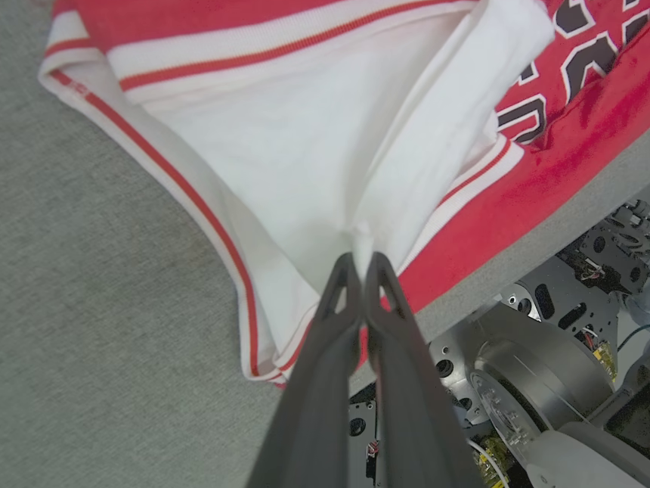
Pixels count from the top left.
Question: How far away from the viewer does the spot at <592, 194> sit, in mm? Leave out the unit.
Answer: 228

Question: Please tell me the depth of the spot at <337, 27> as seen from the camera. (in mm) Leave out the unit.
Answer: 137

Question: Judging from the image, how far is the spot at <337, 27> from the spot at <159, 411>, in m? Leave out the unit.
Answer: 0.183

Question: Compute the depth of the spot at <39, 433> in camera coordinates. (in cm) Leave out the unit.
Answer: 16.9

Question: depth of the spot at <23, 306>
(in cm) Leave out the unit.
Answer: 15.3

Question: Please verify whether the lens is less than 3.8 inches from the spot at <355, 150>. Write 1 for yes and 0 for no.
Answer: 0

